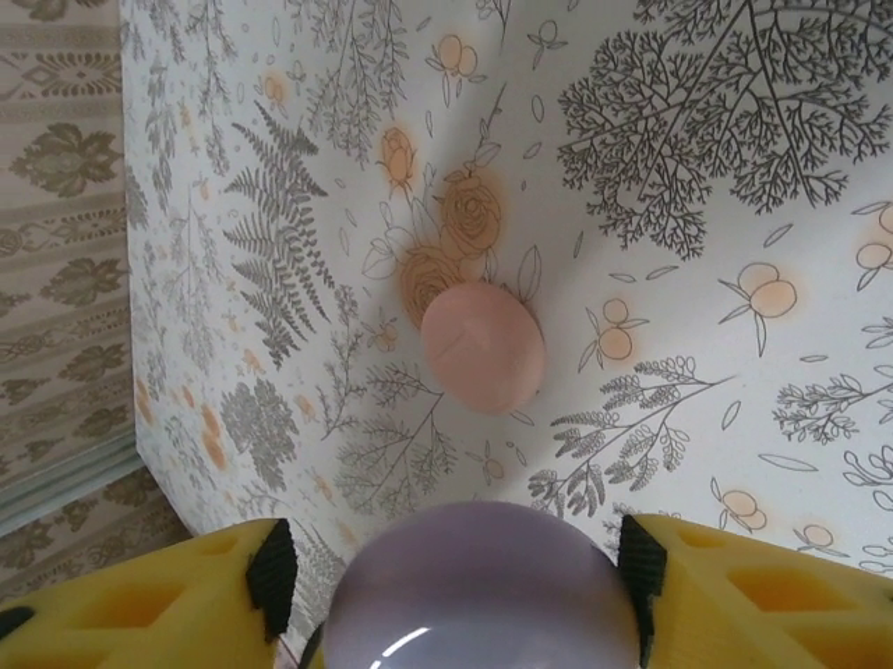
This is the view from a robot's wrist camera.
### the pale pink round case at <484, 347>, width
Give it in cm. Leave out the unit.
4.9

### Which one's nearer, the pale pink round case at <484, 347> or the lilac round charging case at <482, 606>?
lilac round charging case

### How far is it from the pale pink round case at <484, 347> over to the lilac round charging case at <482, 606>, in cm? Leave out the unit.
11.4

